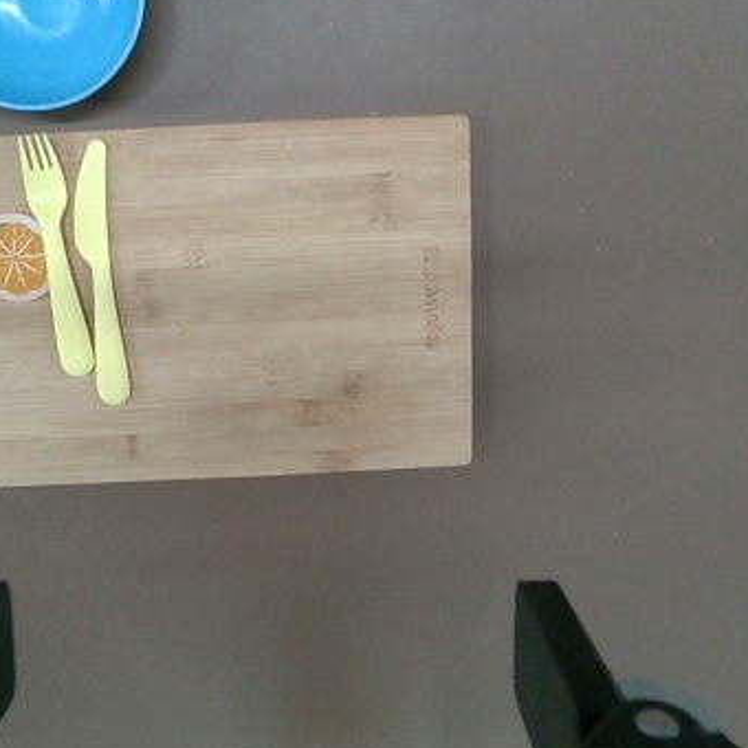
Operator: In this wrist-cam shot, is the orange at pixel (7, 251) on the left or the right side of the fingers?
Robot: Left.
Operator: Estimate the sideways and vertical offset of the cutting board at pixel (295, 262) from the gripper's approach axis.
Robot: 1 cm left, 4 cm up.
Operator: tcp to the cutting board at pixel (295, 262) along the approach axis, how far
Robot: 39 cm.
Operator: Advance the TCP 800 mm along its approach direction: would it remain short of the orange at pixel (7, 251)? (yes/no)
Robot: No.
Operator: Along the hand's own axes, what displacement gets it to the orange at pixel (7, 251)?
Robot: 19 cm left, 5 cm up, 38 cm forward.
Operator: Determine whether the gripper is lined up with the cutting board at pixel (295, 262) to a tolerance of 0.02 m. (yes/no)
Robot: No.
